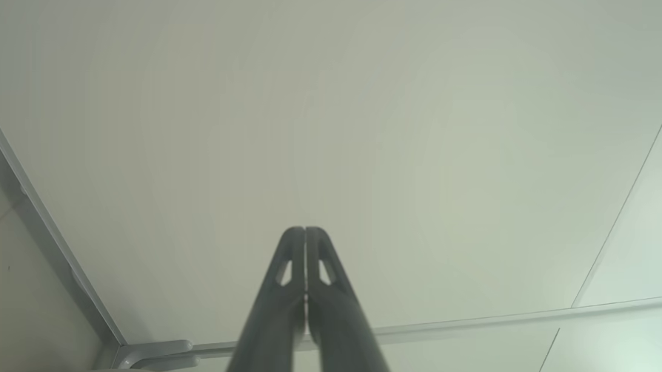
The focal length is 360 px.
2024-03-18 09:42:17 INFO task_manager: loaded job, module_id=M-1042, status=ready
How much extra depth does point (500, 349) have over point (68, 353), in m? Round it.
0.25 m behind.

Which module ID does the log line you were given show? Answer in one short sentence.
The module ID is M-1042.

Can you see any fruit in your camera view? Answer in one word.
No

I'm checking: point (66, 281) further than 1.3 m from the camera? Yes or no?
no

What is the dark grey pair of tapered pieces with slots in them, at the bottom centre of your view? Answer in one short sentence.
They are the two fingers of your gripper.

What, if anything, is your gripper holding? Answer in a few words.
Nothing, it's empty.

